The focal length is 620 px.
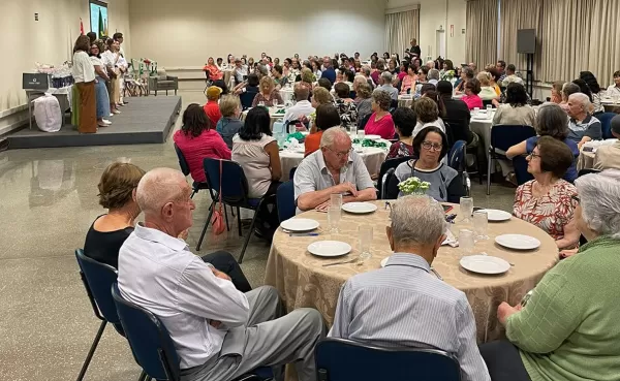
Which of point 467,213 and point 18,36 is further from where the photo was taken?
point 18,36

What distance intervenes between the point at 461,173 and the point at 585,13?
420 inches

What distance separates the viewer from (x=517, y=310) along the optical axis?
2.46 m

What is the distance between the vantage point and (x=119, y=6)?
912 inches

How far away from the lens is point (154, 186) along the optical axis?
2.36m

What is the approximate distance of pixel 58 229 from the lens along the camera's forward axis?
19.8 feet

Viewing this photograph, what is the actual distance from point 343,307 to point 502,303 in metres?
0.84

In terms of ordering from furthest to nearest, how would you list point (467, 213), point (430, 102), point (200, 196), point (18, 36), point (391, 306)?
1. point (18, 36)
2. point (200, 196)
3. point (430, 102)
4. point (467, 213)
5. point (391, 306)

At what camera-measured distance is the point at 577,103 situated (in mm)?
6332

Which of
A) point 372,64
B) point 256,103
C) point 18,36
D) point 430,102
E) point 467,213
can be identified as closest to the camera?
point 467,213

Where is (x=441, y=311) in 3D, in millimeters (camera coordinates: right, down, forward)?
(401, 368, 1878)

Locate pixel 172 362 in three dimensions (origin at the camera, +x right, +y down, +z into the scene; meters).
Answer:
(-0.50, 0.62, 2.23)

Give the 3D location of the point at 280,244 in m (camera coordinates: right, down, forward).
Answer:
(-0.15, 0.27, 3.06)

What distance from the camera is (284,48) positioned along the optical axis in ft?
90.0

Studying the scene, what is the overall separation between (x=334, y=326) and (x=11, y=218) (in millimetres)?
5388

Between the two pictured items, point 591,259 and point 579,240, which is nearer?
point 591,259

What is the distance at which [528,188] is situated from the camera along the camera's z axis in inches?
147

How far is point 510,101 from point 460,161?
6.25ft

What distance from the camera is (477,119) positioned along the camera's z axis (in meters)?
8.05

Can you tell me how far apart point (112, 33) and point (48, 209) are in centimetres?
1617

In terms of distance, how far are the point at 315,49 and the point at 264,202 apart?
23190 millimetres

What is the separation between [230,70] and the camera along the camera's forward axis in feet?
70.7

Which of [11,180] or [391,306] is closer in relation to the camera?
[391,306]
